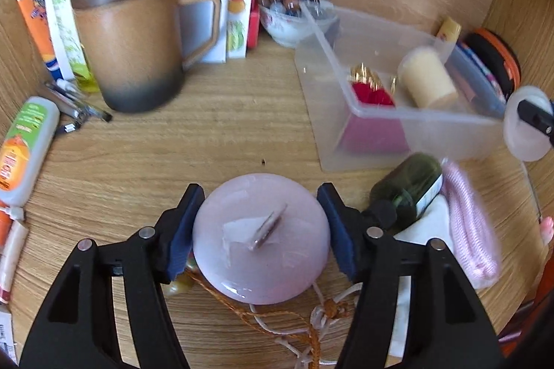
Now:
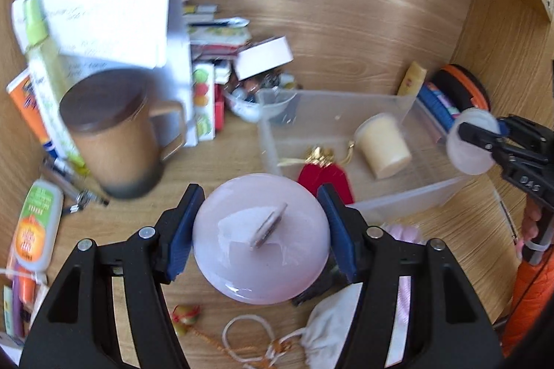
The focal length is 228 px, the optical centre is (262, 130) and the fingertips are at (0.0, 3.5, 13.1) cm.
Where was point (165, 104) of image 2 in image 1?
out of view
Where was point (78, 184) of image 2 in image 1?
[79, 101]
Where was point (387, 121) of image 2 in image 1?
[433, 54]
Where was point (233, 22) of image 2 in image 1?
out of view
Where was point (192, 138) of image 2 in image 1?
[221, 52]
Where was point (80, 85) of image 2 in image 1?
out of view
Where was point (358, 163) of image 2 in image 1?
[401, 98]
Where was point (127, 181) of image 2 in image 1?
[140, 85]
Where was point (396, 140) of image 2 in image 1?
[442, 74]
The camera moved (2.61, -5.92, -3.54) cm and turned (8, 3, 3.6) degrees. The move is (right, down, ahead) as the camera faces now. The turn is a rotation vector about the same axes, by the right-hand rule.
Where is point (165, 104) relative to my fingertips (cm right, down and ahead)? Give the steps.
In image 1: out of view, so can't triangulate
Depth ≈ 20.0 cm
Right of the camera ≈ -9.1 cm
Down from the camera ≈ -2.5 cm
Offset = (right, down, depth) - fingertips = (-9.1, -2.5, 20.0) - (0.0, 3.5, 13.1) = (-9.1, -6.0, 6.9) cm
If I closed now, would that point be between the fingertips? no
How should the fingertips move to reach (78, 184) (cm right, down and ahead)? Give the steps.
In image 1: (79, 101)
Lens distortion: too large to triangulate
Depth ≈ 20.4 cm
Right of the camera ≈ -22.2 cm
Down from the camera ≈ 6.5 cm
Offset = (right, down, depth) - fingertips = (-22.2, 6.5, 20.4) - (0.0, 3.5, 13.1) = (-22.2, 3.0, 7.3) cm
If I closed now, would that point be between the fingertips? no
